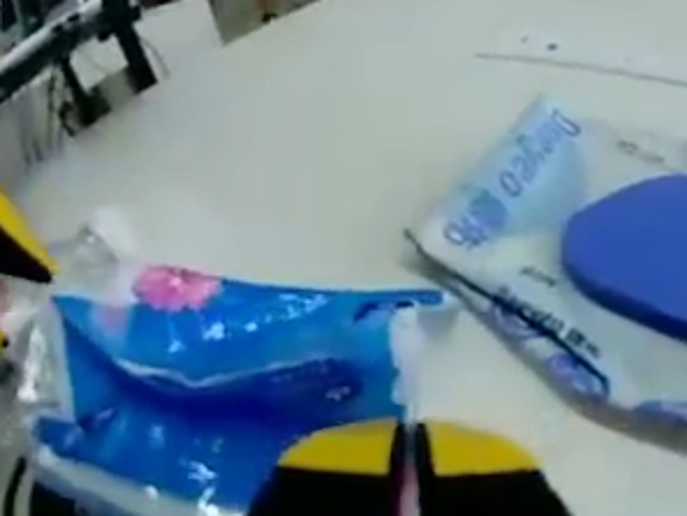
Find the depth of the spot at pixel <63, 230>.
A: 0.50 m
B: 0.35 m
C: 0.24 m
B

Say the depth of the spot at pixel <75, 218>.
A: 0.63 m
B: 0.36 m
B

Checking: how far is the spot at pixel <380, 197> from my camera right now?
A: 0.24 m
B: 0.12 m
A

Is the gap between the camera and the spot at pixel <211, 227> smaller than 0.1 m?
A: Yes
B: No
B

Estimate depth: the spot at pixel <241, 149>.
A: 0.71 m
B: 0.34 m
B

